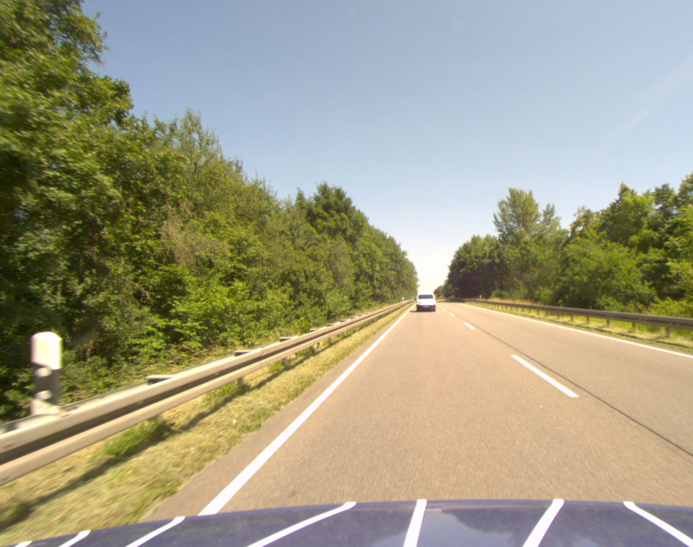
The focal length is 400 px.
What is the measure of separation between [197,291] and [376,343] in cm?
624

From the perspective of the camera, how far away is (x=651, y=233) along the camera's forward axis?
1011 inches

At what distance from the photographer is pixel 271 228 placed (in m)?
20.0

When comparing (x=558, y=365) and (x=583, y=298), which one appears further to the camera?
(x=583, y=298)

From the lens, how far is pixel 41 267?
747cm

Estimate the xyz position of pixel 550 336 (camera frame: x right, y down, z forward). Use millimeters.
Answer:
(7401, 2275, 13387)

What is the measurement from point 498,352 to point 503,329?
716 cm

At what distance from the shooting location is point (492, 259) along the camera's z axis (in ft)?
217

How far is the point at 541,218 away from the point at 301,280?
63.0m

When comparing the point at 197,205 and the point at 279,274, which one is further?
the point at 279,274

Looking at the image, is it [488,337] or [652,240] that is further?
[652,240]

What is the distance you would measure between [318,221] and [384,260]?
13594 mm

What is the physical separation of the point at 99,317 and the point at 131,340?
4.14 m

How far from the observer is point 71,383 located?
27.9 ft

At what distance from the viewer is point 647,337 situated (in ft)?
39.3

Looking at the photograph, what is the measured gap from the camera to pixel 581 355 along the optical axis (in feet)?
30.3

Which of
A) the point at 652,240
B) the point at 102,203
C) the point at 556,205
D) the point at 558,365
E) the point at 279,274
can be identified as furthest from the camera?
the point at 556,205

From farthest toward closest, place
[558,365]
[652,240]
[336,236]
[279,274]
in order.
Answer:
[336,236] > [652,240] > [279,274] > [558,365]

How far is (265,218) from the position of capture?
19.9m

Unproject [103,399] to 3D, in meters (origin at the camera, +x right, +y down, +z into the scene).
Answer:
(-4.65, 2.52, 8.88)

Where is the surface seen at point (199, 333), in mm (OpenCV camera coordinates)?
(-4258, 1868, 13233)

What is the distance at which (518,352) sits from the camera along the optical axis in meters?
10.3

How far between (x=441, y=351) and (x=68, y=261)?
858cm
